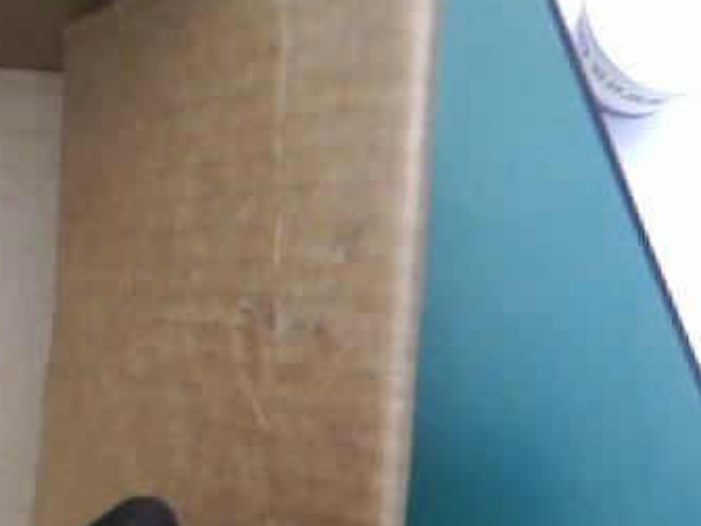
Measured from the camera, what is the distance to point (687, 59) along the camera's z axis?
0.303 metres

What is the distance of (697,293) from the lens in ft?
1.204

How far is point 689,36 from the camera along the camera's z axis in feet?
1.002

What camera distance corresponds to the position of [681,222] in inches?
14.54
